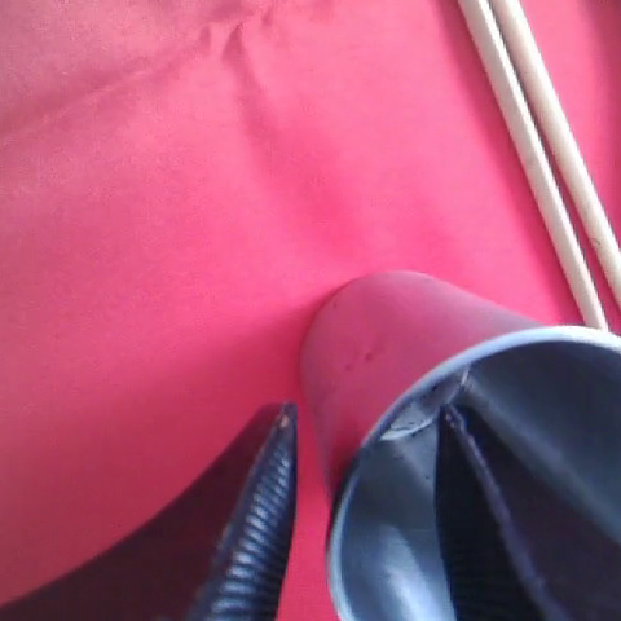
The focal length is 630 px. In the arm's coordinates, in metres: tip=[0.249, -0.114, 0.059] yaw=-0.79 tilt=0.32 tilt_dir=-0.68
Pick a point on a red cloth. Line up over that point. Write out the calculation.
Red cloth: at (181, 168)
Spot straight below the gripper: (328, 369)
Error right in the image: about -0.028 m
Error up in the image: about 0.043 m
Image right, in the arm's axes = (cos(yaw), sin(yaw)) = (cos(-0.79), sin(-0.79)) = (0.704, -0.710)
Image up, in the arm's axes = (-sin(yaw), cos(yaw)) = (0.710, 0.704)
Move = error right * image right + error up * image up = -0.028 * (0.704, -0.710) + 0.043 * (0.710, 0.704) = (0.011, 0.050) m
Target = tip + move = (0.249, -0.114) + (0.011, 0.050) = (0.260, -0.064) m
Length of the move = sqrt(0.011^2 + 0.050^2) = 0.051 m
Lined up before the move (within 0.02 m)? 0.051 >= 0.02, so no
